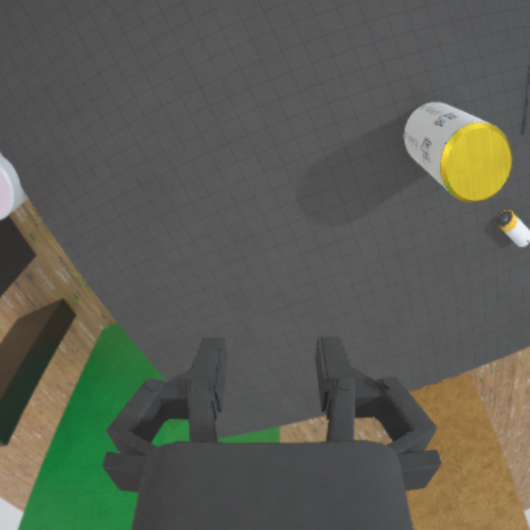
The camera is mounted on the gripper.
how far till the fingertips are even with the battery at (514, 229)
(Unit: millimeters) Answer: It's 265 mm.
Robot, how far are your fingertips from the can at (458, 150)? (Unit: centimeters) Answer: I estimate 24.3 cm.
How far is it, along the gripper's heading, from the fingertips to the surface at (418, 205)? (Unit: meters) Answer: 0.293 m more.
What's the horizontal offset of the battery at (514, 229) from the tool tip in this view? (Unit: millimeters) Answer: It's 307 mm to the right.
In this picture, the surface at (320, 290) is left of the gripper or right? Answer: Right!
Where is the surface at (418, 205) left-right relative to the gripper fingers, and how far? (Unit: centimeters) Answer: 17.6 cm to the right.
